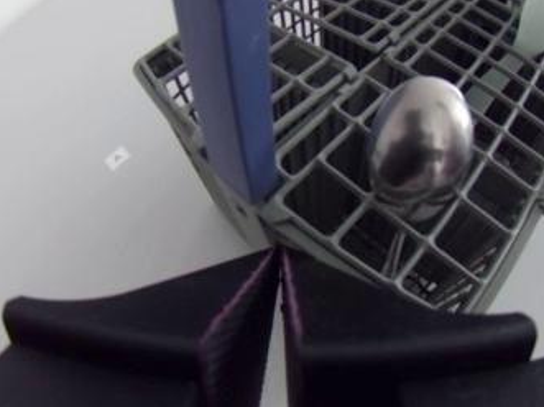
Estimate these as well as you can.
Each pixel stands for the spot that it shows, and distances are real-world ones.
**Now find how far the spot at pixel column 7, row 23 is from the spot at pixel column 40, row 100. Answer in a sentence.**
Measured in 3D, the distance from the spot at pixel column 40, row 100 to the spot at pixel column 7, row 23 is 25.2 centimeters.

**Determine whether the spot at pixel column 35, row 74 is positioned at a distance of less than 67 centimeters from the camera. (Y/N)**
Y

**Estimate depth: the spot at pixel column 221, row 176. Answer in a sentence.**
From where the picture was taken, the spot at pixel column 221, row 176 is about 11.4 centimeters away.

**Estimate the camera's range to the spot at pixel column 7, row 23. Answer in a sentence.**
The camera sees the spot at pixel column 7, row 23 at a depth of 41.0 centimeters.

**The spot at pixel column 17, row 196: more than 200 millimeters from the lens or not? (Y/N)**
Y

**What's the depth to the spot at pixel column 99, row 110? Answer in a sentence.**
The camera sees the spot at pixel column 99, row 110 at a depth of 29.4 centimeters.

